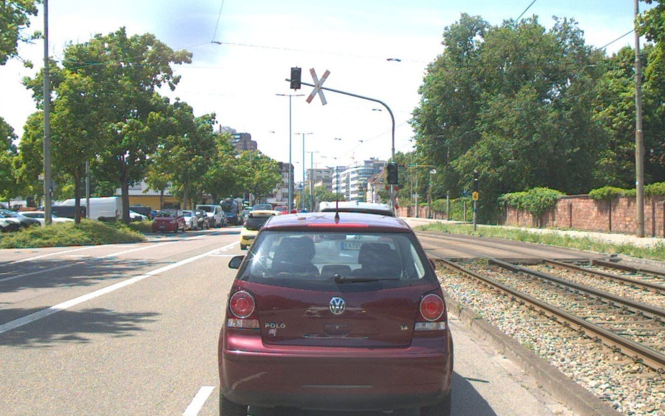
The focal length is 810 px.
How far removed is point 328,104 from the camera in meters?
29.9

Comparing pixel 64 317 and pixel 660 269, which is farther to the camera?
pixel 660 269

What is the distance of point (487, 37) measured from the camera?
70.0 metres

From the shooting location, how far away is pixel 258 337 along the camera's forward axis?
5204 millimetres

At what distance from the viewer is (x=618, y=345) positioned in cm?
917

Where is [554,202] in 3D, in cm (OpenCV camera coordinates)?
(1434, -35, 5222)

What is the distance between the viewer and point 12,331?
32.4 feet

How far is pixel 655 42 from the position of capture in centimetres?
2950

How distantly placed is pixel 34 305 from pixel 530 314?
7590 mm

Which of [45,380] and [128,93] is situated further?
[128,93]

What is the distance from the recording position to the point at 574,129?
66.9 m

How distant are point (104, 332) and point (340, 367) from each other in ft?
18.2

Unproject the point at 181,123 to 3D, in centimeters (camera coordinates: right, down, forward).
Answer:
(-935, -501, 5031)

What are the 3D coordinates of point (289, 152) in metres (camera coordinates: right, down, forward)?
(-3.42, -4.27, 65.13)

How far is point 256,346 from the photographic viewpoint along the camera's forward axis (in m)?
5.24

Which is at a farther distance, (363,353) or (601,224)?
(601,224)

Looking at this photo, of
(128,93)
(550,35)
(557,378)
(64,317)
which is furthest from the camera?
(550,35)

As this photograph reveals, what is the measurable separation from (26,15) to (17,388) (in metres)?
18.6

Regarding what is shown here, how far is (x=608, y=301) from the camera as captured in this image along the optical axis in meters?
14.0

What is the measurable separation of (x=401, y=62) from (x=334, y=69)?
18.6ft

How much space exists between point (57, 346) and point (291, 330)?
4.60 meters

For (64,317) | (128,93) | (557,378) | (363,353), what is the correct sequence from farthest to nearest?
(128,93) > (64,317) > (557,378) > (363,353)

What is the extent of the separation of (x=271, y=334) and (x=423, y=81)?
239 feet
